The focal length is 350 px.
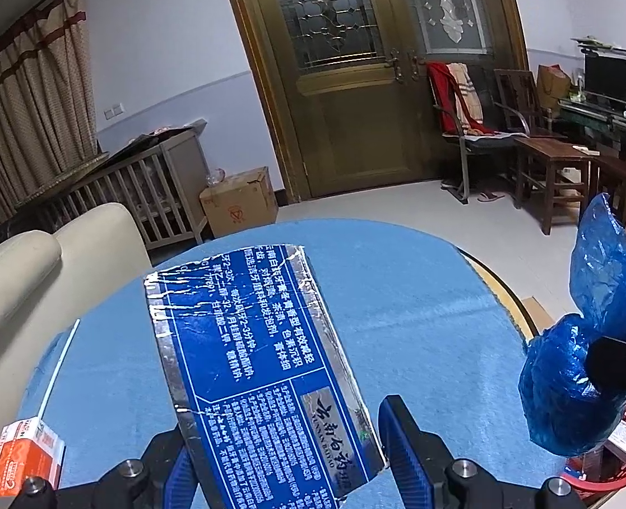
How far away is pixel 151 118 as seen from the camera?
240.8cm

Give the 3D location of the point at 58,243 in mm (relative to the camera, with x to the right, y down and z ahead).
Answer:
(-607, -56, 665)

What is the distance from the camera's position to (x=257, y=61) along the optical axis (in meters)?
2.253

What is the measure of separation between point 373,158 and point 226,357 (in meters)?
2.773

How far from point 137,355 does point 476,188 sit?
252.1cm

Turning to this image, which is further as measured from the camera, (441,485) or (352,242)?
(352,242)

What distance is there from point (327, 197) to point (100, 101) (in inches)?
83.12

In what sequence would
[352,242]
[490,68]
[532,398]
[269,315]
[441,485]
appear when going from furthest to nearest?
1. [490,68]
2. [352,242]
3. [532,398]
4. [269,315]
5. [441,485]

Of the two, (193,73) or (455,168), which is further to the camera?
(455,168)

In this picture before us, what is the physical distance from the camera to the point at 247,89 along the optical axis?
236.6 cm

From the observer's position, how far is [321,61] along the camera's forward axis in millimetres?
2314

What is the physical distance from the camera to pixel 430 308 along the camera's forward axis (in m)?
0.454

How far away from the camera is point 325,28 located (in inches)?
85.97

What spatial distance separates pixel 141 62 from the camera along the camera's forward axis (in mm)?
2178

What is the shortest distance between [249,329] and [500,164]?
9.541ft

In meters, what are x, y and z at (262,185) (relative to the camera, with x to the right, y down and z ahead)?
(-0.345, -0.485, 2.332)

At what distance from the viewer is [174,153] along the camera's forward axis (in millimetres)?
2009

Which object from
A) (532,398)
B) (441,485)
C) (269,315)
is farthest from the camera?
(532,398)

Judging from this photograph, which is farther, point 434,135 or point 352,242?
point 434,135

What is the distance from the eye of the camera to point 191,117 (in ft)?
8.005

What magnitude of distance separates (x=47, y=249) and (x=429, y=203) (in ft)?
7.366

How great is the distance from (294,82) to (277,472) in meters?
2.689

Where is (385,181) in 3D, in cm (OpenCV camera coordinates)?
(59.5, -61.5, 276.4)
